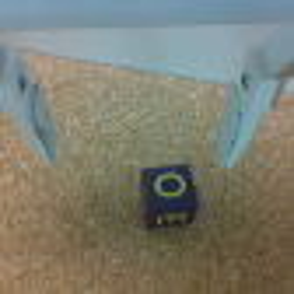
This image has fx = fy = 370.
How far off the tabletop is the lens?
0.268 meters

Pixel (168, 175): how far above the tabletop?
0.035 meters

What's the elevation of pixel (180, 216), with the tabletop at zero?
0.021 meters

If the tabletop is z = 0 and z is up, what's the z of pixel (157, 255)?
0.000 meters

